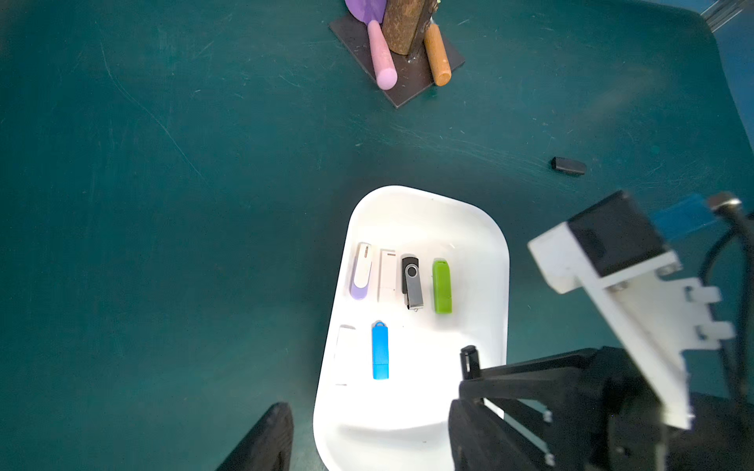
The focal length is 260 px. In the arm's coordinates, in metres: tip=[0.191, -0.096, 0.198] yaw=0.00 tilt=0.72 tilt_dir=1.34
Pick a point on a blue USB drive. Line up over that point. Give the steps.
Blue USB drive: at (381, 360)
Where the gripper would land: (338, 341)
Offset right in the picture: about 0.044 m
Offset up in the picture: about -0.019 m
Picture right, in the arm's axes = (cos(yaw), sin(yaw)) = (cos(0.00), sin(0.00)) = (1.000, 0.000)
Picture up, in the arm's axes = (-sin(yaw), cos(yaw)) = (0.000, 1.000)
Move = offset right * picture right + offset up * picture up = 0.044 * (1.000, 0.000) + (-0.019) * (0.000, 1.000) = (0.044, -0.019) m
Target = tip + move = (0.191, -0.096) + (0.044, -0.019) = (0.235, -0.115) m
Distance to move = sqrt(0.044^2 + (-0.019)^2) = 0.048 m
Lined up before moving (within 0.02 m)? 0.048 >= 0.02, so no
